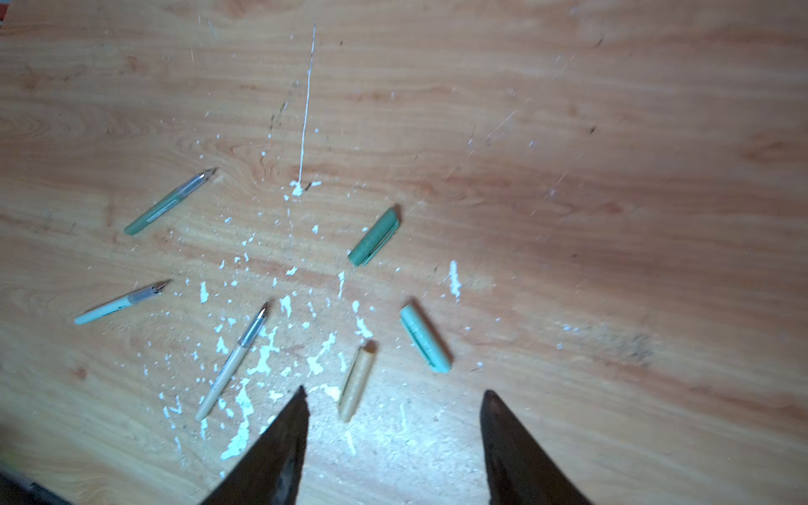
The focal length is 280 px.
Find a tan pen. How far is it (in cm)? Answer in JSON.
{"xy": [234, 360], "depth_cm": 26.5}
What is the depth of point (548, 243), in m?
0.230
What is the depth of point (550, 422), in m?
0.213
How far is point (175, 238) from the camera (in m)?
0.311
